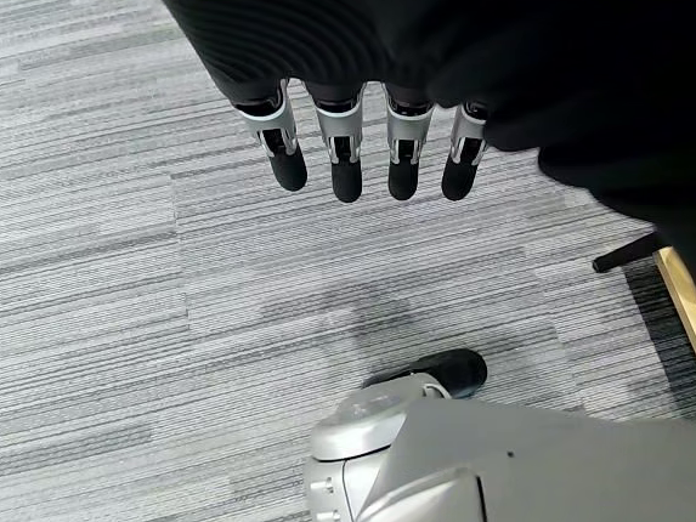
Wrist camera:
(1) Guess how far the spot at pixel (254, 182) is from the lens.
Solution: Roughly 0.625 meters.
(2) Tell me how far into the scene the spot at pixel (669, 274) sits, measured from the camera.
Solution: Roughly 0.467 meters.
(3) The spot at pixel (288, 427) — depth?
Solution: Roughly 0.526 meters.
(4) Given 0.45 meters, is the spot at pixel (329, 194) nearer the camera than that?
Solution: Nope.
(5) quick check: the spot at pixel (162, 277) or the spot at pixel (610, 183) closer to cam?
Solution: The spot at pixel (610, 183).
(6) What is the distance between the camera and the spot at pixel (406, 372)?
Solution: Roughly 0.525 meters.
